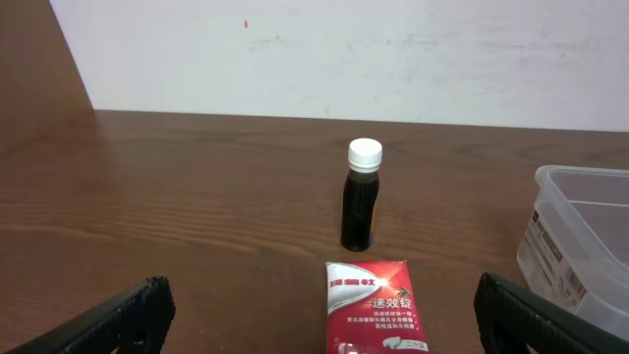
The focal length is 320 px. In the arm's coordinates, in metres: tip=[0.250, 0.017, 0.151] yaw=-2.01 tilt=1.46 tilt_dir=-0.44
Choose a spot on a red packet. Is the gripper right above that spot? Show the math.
Red packet: at (374, 323)
Going straight down, the gripper lands: below the image
Offset right in the image: about 0.042 m
Offset up in the image: about 0.072 m
Image right, in the arm's axes = (cos(yaw), sin(yaw)) = (cos(-2.01), sin(-2.01)) = (-0.425, -0.905)
Image up, in the arm's axes = (-sin(yaw), cos(yaw)) = (0.905, -0.425)
Move = offset right * image right + offset up * image up = 0.042 * (-0.425, -0.905) + 0.072 * (0.905, -0.425) = (0.047, -0.069) m
New position = tip + move = (0.250, 0.017) + (0.047, -0.069) = (0.297, -0.052) m
Distance to move = sqrt(0.047^2 + (-0.069)^2) = 0.083 m
Lined up (within 0.02 m)? 0.083 >= 0.02, so no
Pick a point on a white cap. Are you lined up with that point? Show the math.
White cap: at (366, 147)
Going straight down, the gripper lands: below the image
Offset right in the image: about 0.043 m
Offset up in the image: about 0.189 m
Image right, in the arm's axes = (cos(yaw), sin(yaw)) = (cos(-2.01), sin(-2.01)) = (-0.425, -0.905)
Image up, in the arm's axes = (-sin(yaw), cos(yaw)) = (0.905, -0.425)
Move = offset right * image right + offset up * image up = 0.043 * (-0.425, -0.905) + 0.189 * (0.905, -0.425) = (0.153, -0.119) m
New position = tip + move = (0.250, 0.017) + (0.153, -0.119) = (0.403, -0.102) m
Distance to move = sqrt(0.153^2 + (-0.119)^2) = 0.194 m
Lined up (within 0.02 m)? 0.194 >= 0.02, so no
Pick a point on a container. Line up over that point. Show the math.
Container: at (573, 252)
Going straight down, the gripper lands: below the image
Offset right in the image: about 0.187 m
Offset up in the image: about 0.103 m
Image right, in the arm's axes = (cos(yaw), sin(yaw)) = (cos(-2.01), sin(-2.01)) = (-0.425, -0.905)
Image up, in the arm's axes = (-sin(yaw), cos(yaw)) = (0.905, -0.425)
Move = offset right * image right + offset up * image up = 0.187 * (-0.425, -0.905) + 0.103 * (0.905, -0.425) = (0.014, -0.213) m
New position = tip + move = (0.250, 0.017) + (0.014, -0.213) = (0.264, -0.196) m
Distance to move = sqrt(0.014^2 + (-0.213)^2) = 0.213 m
Lined up to begin with (within 0.02 m)? 0.213 >= 0.02, so no
